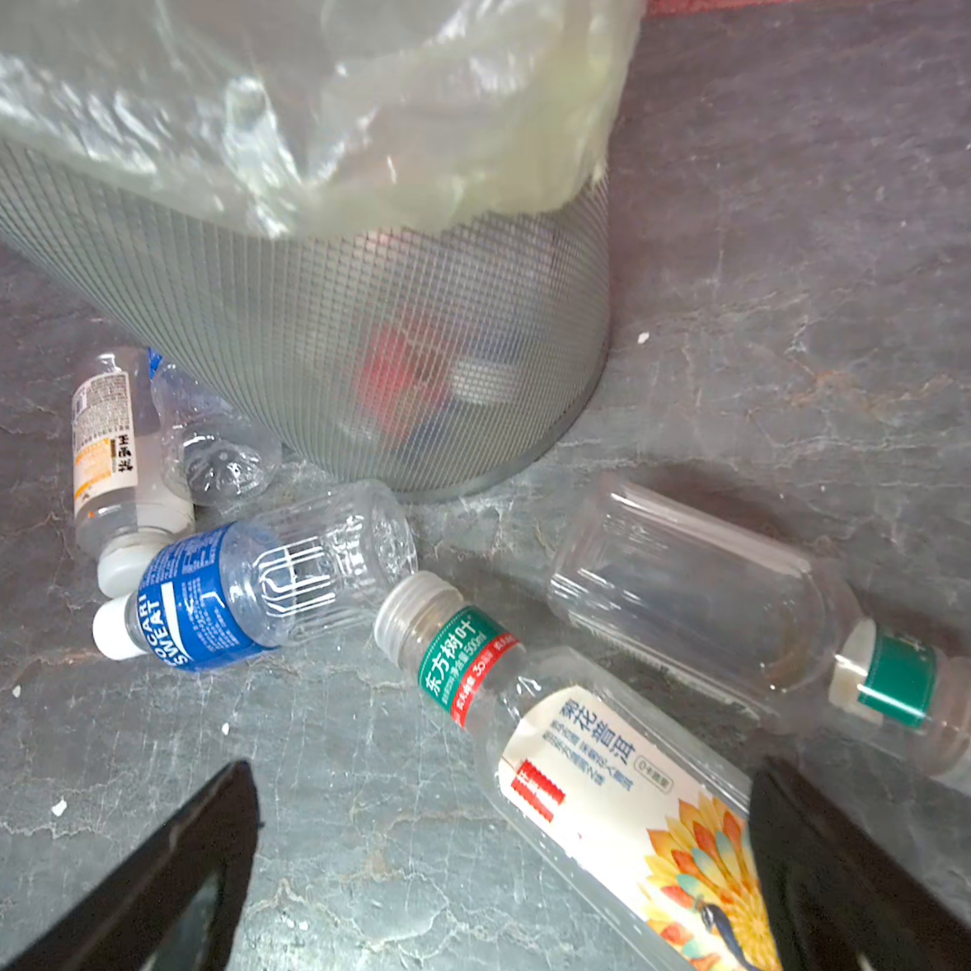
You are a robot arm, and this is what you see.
If you had to point to where the blue-labelled bottle at x=293, y=574 isn't, would you point left or right of centre?
right
Suppose a bug flipped the camera feed horizontally. Would the sunflower-labelled bottle at x=617, y=794 then show up to the right or left of the blue-labelled bottle at x=293, y=574?
left
